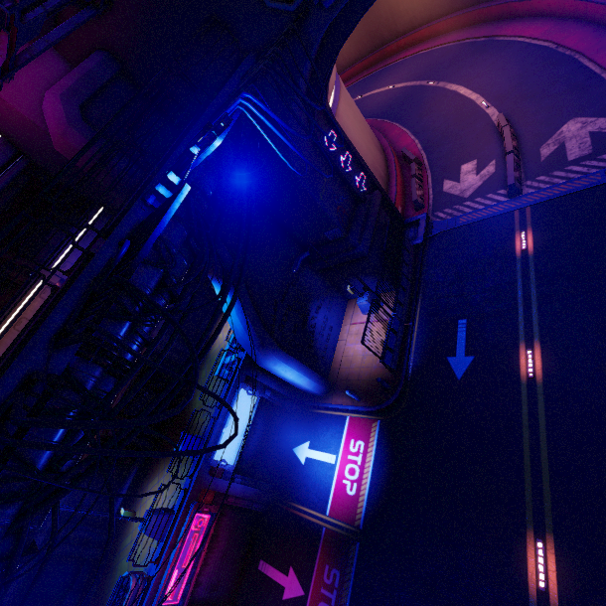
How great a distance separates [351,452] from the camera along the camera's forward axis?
1476 centimetres

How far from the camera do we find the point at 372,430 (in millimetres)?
14663

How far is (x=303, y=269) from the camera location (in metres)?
17.8

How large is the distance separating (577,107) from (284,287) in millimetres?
18348

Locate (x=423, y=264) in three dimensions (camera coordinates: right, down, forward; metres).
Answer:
(6.90, -2.17, 18.12)

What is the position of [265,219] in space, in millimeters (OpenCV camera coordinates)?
(-1904, -4299, 16369)

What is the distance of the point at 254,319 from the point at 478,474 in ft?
34.4

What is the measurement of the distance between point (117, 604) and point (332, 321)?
15.1 m

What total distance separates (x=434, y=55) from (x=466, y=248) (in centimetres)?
2796

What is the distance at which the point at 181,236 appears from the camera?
8.70 m

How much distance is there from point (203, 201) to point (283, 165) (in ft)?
18.7

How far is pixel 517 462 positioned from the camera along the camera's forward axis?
34.7 ft

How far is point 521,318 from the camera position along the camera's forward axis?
42.7 ft

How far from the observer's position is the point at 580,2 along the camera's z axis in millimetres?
19663

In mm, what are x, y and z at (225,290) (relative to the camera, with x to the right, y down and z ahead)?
(-2456, -386, 10052)

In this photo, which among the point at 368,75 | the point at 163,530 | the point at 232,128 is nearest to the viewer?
the point at 232,128

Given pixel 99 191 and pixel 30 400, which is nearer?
pixel 30 400

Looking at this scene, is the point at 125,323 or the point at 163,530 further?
the point at 163,530

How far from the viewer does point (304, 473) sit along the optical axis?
1581cm

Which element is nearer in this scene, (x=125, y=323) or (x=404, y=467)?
(x=125, y=323)

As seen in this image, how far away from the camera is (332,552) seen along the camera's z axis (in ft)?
42.3

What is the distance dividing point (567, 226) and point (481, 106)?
45.4ft

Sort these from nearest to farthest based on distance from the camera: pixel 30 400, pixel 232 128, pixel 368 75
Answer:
1. pixel 30 400
2. pixel 232 128
3. pixel 368 75
